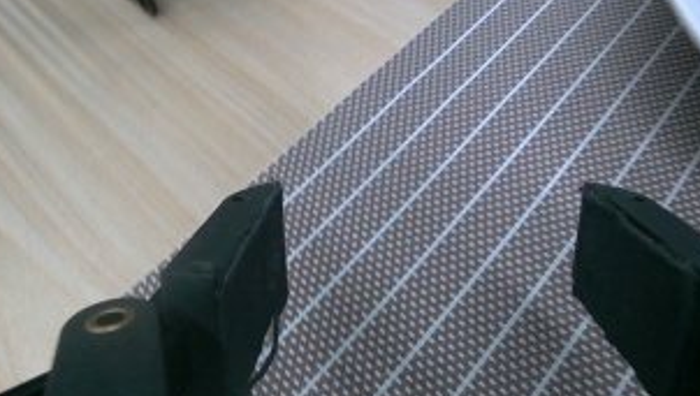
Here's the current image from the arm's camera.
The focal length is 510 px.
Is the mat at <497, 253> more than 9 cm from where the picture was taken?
yes

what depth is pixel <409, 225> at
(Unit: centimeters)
13.0

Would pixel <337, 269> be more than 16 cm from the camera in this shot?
no

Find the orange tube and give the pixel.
can't see any orange tube

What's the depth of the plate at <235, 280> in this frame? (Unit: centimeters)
plate not found

